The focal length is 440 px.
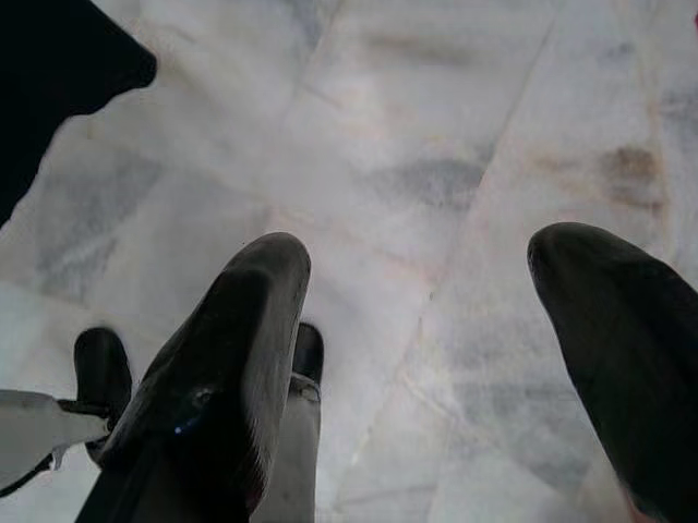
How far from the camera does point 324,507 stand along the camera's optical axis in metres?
0.632

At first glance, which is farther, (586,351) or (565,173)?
(565,173)

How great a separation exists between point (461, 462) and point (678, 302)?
2.140 feet

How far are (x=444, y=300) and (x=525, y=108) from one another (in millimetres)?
328

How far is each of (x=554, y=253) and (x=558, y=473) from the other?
0.696 meters

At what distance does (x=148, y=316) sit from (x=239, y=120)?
319 millimetres

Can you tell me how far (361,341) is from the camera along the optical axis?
0.639 m

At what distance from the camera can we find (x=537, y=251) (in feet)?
0.319

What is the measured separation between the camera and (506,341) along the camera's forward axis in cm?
65.1

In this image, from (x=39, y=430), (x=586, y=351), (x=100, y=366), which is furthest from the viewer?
(x=100, y=366)

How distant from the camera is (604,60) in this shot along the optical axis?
0.706 metres

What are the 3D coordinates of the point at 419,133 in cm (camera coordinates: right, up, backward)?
(10.5, 18.6, -67.5)

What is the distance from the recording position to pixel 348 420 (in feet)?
2.061

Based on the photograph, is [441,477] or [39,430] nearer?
[39,430]

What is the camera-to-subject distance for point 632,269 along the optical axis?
72 millimetres

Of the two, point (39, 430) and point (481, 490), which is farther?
point (481, 490)

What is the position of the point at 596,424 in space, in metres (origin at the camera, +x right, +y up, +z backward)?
(0.044, -0.031, -0.079)

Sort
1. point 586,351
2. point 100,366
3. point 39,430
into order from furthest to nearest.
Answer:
point 100,366 → point 39,430 → point 586,351

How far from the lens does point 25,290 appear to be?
636mm

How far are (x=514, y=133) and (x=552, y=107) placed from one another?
0.255 ft

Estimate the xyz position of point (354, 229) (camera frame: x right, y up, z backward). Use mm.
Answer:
(6, 39, -662)

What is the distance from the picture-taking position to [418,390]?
0.633 metres

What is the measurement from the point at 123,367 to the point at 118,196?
9.82 inches
